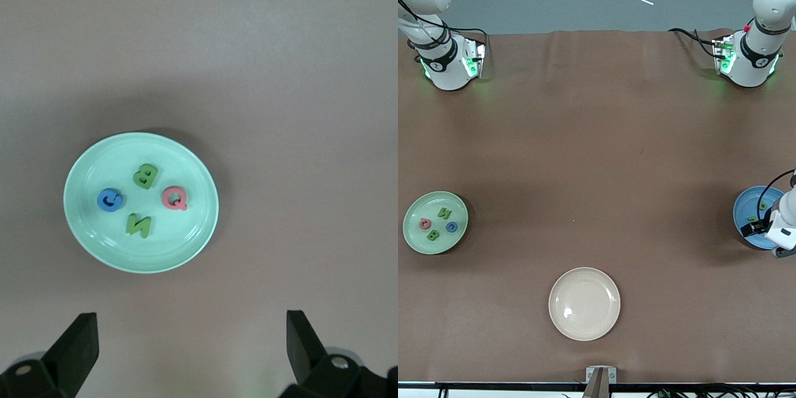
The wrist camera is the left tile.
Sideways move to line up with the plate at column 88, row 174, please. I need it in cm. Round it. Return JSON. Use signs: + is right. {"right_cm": -15}
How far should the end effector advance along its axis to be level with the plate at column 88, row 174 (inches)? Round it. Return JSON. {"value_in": 10}
